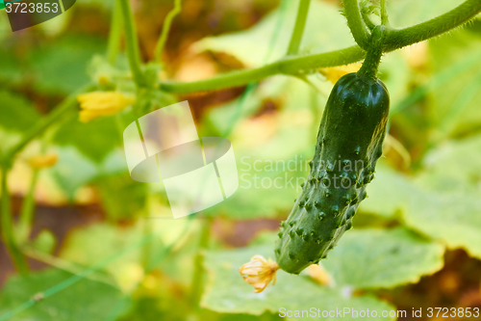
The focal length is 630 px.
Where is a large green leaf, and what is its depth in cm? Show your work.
Location: (341, 264)
Opposite edges: (204, 293), (443, 254)
Size in pixels = √((443 − 204)² + (293 − 254)²) = 242 px
True size ≈ 15.1 cm
Depth = focal length × true size ÷ size in pixels = 630 × 15.1 ÷ 242 = 39.3 cm
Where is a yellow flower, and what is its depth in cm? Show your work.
Location: (102, 104)
Opposite edges: (81, 108), (134, 98)
Size in pixels = √((134 − 81)² + (108 − 98)²) = 54 px
True size ≈ 2.8 cm
Depth = focal length × true size ÷ size in pixels = 630 × 2.8 ÷ 54 = 32.7 cm
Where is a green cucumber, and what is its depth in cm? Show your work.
Location: (338, 165)
Opposite edges: (297, 273), (382, 28)
Size in pixels = √((382 − 297)² + (273 − 28)²) = 259 px
True size ≈ 11.1 cm
Depth = focal length × true size ÷ size in pixels = 630 × 11.1 ÷ 259 = 27.0 cm
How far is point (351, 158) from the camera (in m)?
0.27
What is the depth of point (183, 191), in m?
0.53
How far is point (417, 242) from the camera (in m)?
0.42
